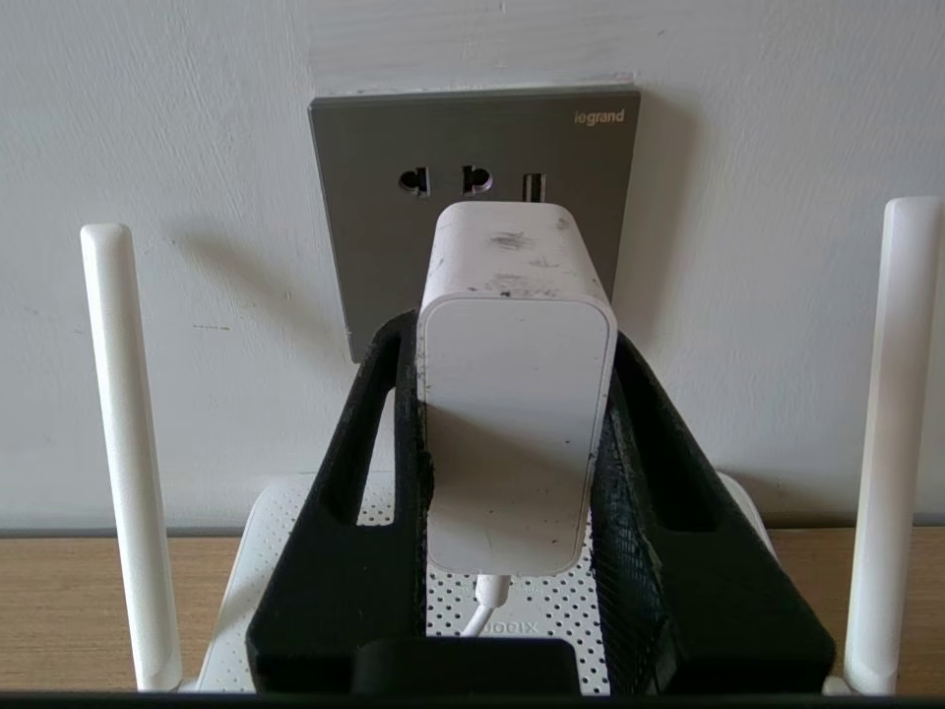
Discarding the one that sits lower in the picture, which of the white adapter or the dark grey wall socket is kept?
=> the dark grey wall socket
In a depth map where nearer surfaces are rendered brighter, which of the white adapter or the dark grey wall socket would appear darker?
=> the dark grey wall socket
